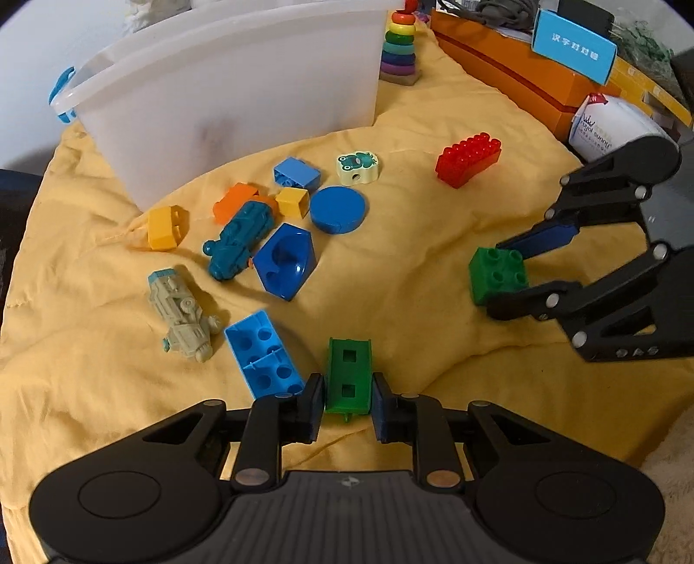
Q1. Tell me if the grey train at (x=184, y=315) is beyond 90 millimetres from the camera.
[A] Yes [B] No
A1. [A]

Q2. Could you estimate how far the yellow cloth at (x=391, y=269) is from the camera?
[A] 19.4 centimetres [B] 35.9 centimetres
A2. [A]

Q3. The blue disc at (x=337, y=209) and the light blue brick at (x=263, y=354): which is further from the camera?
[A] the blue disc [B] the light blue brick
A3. [A]

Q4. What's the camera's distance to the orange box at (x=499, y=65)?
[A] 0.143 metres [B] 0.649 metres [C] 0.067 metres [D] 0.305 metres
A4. [D]

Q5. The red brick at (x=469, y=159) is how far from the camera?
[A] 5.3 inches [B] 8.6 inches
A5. [B]

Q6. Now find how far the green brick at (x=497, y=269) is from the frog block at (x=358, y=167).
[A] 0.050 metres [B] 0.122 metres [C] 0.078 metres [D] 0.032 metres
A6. [B]

